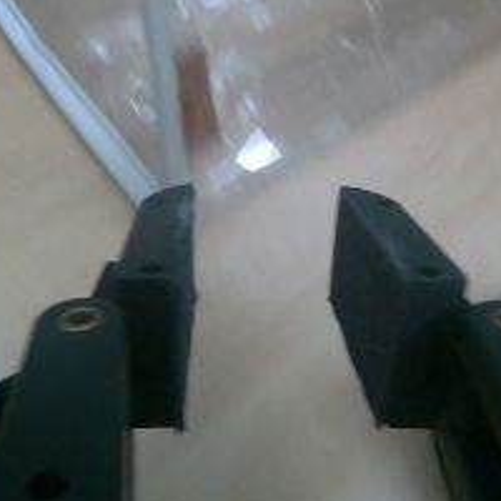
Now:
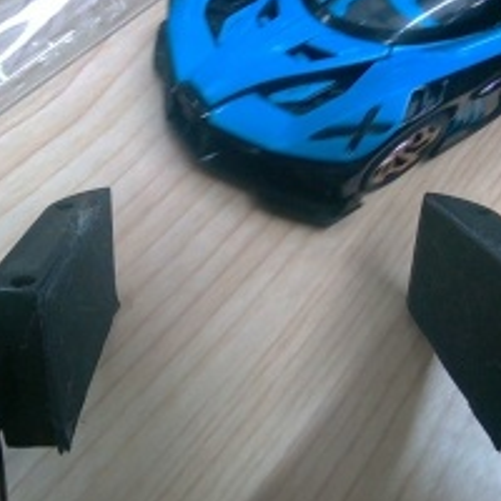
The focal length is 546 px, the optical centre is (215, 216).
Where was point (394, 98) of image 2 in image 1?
out of view
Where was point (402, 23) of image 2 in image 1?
out of view
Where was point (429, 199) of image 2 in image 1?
on the gripper
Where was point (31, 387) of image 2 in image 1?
on the gripper
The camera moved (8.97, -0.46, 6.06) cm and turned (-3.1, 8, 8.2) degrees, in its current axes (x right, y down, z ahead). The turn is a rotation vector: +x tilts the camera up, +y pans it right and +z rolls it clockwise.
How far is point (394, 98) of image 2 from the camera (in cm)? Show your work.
Same point in image 1: out of view, so can't triangulate
Depth by eye ≈ 9.3 cm
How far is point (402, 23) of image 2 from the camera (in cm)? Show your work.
Same point in image 1: out of view, so can't triangulate
Depth by eye ≈ 9.5 cm
